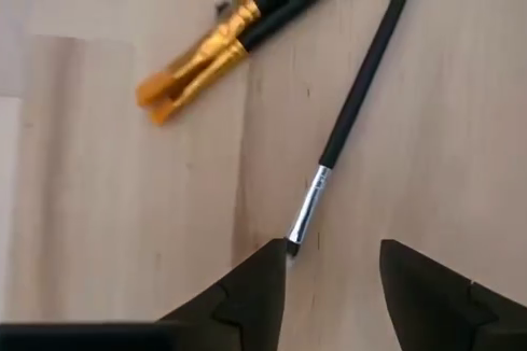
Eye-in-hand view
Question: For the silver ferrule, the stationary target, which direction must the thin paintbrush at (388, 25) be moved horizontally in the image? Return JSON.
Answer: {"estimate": "left"}

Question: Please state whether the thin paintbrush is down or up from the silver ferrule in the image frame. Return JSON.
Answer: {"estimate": "up"}

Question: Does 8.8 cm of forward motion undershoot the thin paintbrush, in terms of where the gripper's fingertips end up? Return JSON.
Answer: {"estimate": false}

